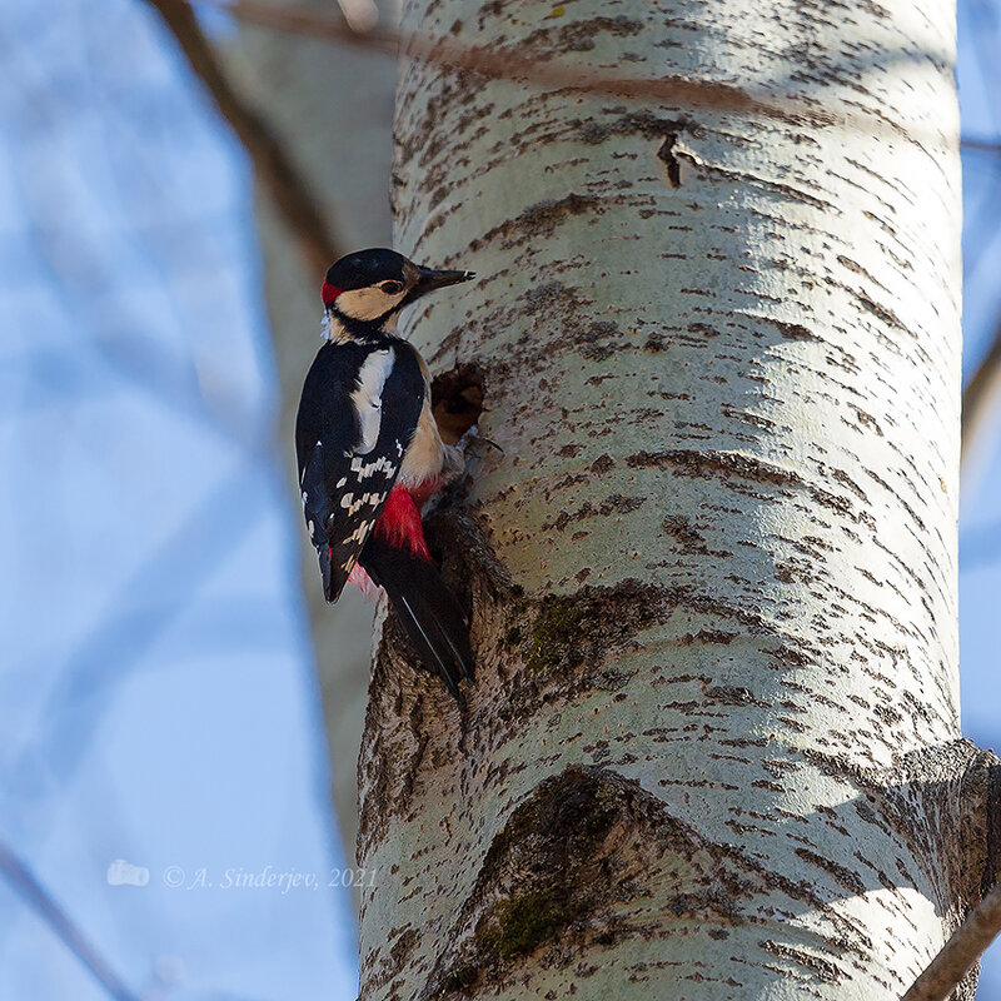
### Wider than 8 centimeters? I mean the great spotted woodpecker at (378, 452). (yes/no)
no

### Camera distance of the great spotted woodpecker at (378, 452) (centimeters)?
94.5 centimeters

